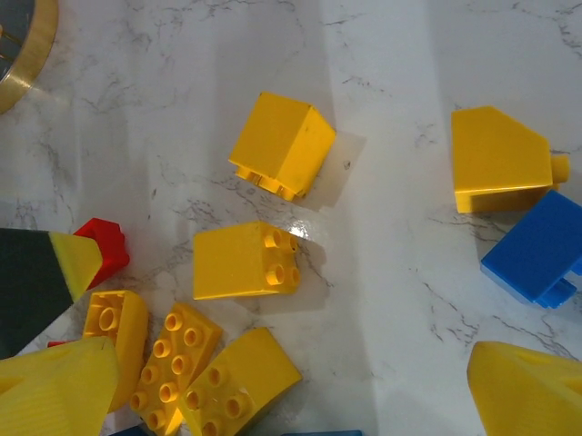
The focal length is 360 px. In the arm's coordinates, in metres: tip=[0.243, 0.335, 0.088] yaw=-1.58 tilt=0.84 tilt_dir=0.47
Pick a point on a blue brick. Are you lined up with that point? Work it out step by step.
Blue brick: at (536, 247)
Going straight down, the gripper lands at: (371, 345)
Offset right in the image ≈ 0.063 m
Offset up in the image ≈ 0.032 m
Image right, in the arm's axes = (cos(yaw), sin(yaw)) = (cos(-1.58), sin(-1.58)) = (-0.009, -1.000)
Image up, in the arm's axes = (-sin(yaw), cos(yaw)) = (1.000, -0.009)
Move = offset right · image right + offset up · image up = 0.063 · (-0.009, -1.000) + 0.032 · (1.000, -0.009) = (0.031, -0.063) m
New position = tip + move = (0.243, 0.335) + (0.031, -0.063) = (0.274, 0.272) m
Length of the move = √(0.031² + (-0.063)²) = 0.070 m
Lined up (within 0.02 m)? 0.070 ≥ 0.02, so no
